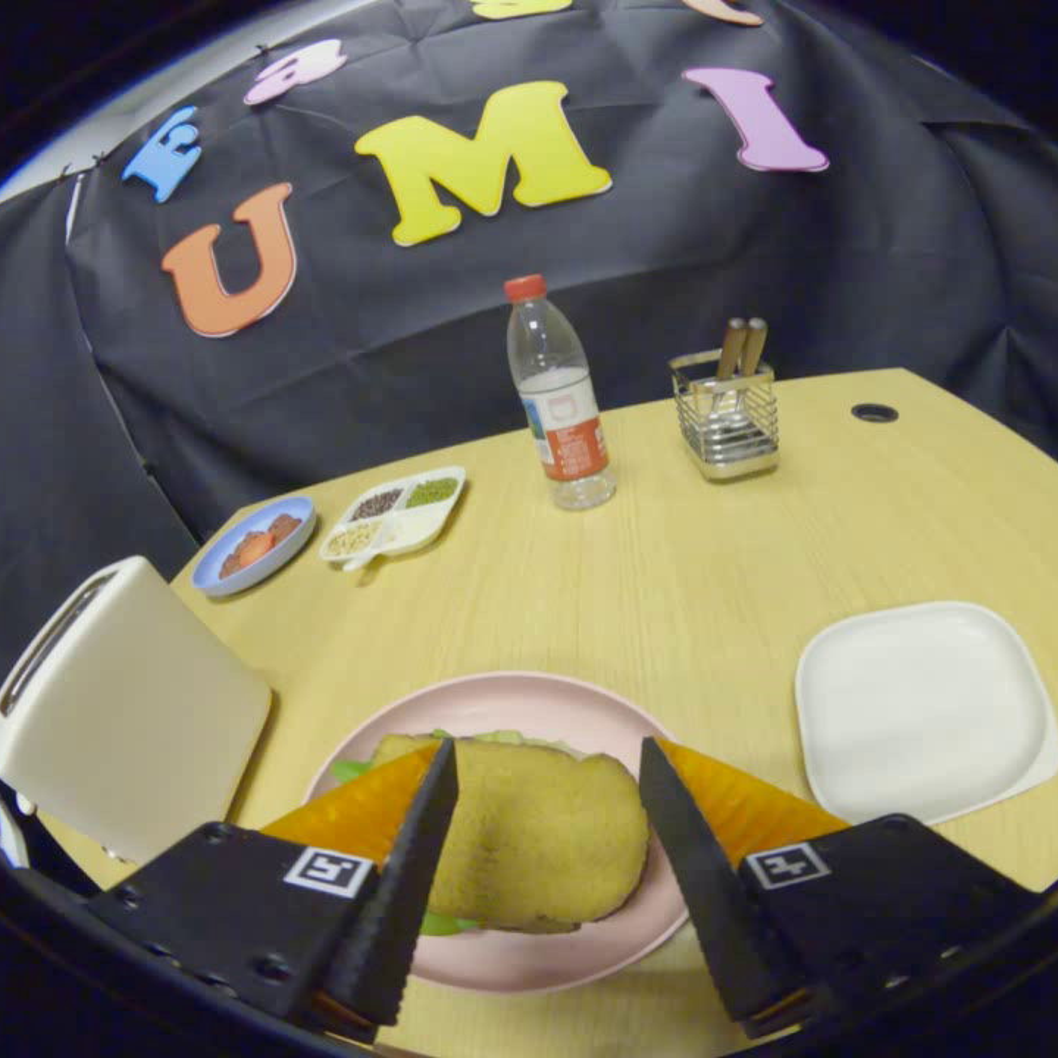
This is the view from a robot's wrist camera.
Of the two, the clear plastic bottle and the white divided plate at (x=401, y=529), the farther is the white divided plate.
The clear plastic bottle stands 22.7 cm high.
